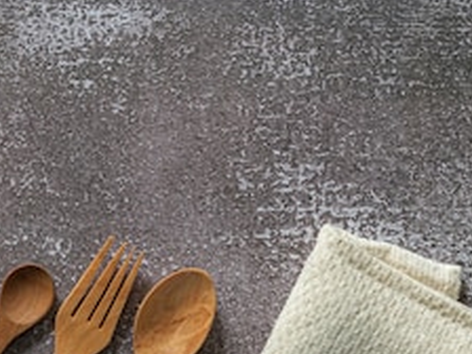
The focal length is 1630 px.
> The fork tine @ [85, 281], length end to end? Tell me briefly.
The true length of the fork tine @ [85, 281], not its pixel size, is 4.8 cm.
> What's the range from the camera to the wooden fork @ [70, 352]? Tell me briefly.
Along the camera's viewing axis, the wooden fork @ [70, 352] is 86.6 cm out.
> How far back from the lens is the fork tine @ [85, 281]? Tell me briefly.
From where the picture was taken, the fork tine @ [85, 281] is about 86.8 cm away.
